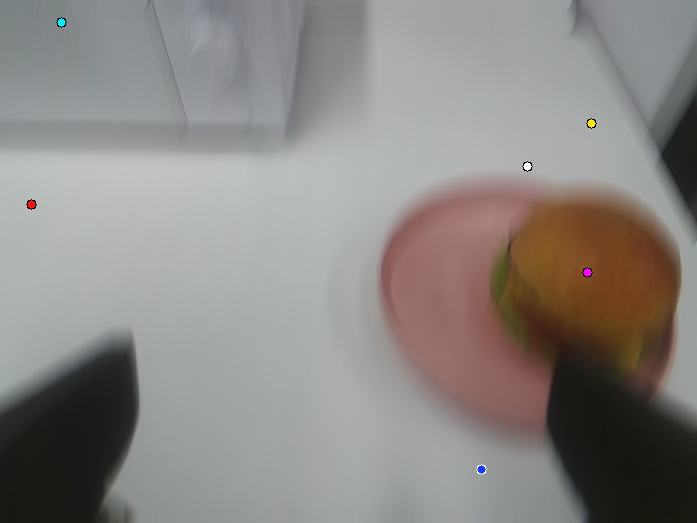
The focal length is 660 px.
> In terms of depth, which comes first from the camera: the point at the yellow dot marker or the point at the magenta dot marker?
the point at the magenta dot marker
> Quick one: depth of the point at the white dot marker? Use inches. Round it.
about 19 in
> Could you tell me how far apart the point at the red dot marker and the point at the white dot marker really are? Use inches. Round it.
about 14 in
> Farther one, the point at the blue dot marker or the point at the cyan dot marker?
the point at the cyan dot marker
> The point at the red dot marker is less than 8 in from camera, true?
no
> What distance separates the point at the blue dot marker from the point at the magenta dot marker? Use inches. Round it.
about 4 in
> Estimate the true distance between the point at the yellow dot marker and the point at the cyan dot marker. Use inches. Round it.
about 15 in
